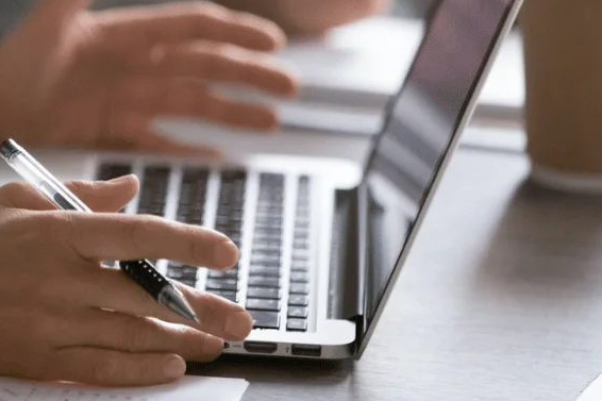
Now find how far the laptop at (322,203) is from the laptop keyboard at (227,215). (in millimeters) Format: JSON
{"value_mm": 53}
